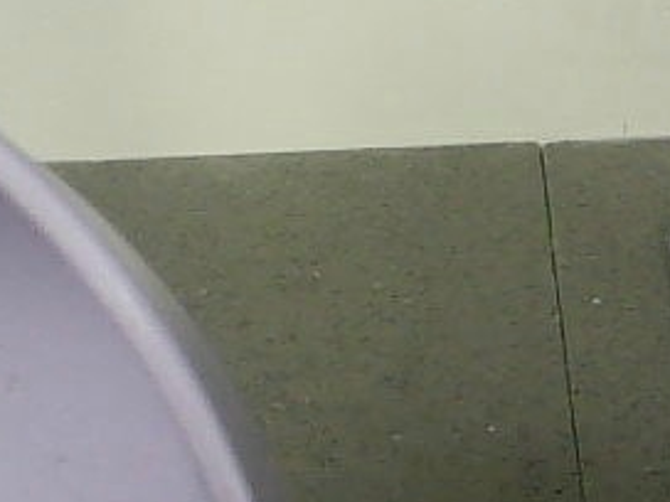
How far does the camera sit from the point at (434, 225)? In centimetres, please.

66.1 centimeters.

Which would the camera see as farther away: the point at (121, 323) or the point at (23, 308)?

The point at (23, 308).

Could you work out the distance between the point at (434, 225) and the point at (121, 323)? In centimetres, please.

57.0 centimeters.

Tell me the distance between the point at (1, 1) and the point at (23, 308). In centimetres, please.

60.2 centimeters.

What's the depth of the point at (1, 1) in this frame? In centimetres, please.

70.4 centimeters.

Report the depth value at the point at (385, 358). In centimetres, please.

57.2 centimeters.

Distance of the point at (284, 72) from the lens? In centimetres, please.

71.5 centimeters.

Based on this photo, what's the distance between the point at (385, 358) and the point at (284, 72)? In centimetres, please.

21.7 centimeters.

